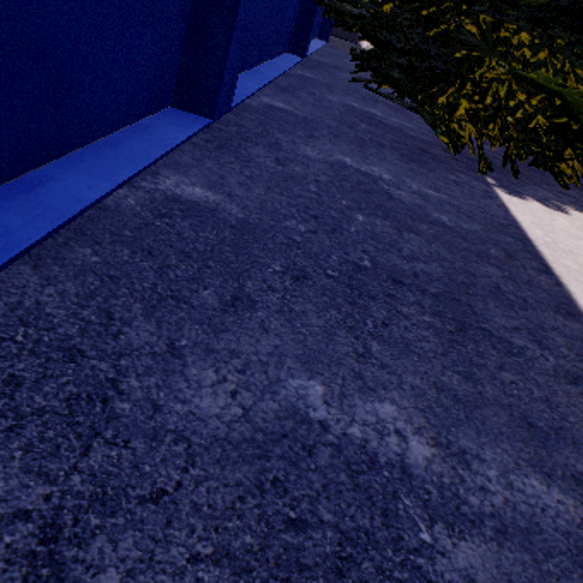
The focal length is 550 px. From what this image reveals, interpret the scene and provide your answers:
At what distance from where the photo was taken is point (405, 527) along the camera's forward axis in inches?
87.5

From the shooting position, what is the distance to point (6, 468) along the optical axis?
2046 millimetres

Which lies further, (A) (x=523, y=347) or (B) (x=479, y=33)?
(B) (x=479, y=33)

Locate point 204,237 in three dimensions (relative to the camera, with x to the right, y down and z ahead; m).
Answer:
(-0.58, -0.39, 3.91)

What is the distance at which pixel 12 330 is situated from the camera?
2633 millimetres

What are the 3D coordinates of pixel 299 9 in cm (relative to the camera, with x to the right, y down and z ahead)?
(23, -788, 1464)

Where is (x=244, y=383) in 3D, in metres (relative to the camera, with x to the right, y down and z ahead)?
(-0.21, 0.42, 2.71)

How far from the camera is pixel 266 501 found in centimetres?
217

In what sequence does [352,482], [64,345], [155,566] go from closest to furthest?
[155,566], [352,482], [64,345]

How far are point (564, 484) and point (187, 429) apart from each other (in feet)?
5.98

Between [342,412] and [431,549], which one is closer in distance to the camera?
[431,549]

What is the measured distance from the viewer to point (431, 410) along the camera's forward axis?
2.89 meters

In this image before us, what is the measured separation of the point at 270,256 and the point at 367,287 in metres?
0.73

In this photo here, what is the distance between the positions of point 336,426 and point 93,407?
1.04m

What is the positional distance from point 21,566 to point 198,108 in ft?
18.1

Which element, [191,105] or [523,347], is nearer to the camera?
[523,347]

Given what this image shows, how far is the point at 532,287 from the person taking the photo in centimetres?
482

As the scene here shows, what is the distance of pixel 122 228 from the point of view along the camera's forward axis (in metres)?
3.70

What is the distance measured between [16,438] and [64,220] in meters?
1.70

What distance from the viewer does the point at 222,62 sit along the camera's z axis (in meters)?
6.17

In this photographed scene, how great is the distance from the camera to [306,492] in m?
2.25

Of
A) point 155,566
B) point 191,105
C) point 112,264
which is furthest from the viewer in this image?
point 191,105

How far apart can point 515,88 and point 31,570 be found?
8142 mm
